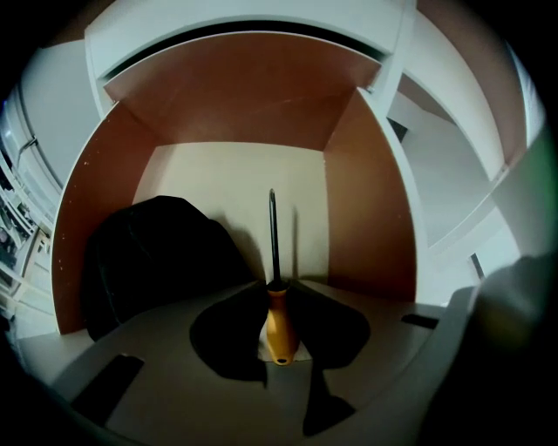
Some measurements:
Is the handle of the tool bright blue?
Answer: No, the handle is yellow-orange.
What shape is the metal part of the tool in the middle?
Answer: It is a long, thin, straight rod.
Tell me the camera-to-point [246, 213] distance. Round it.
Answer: about 0.14 metres
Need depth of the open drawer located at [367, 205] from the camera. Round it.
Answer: about 0.08 metres
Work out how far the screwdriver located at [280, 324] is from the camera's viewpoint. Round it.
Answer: about 0.09 metres
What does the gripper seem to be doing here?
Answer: It seems to be picking up a screwdriver from a drawer or placing it inside.
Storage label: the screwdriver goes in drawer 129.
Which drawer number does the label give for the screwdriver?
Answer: The label says the screwdriver goes in drawer 129.
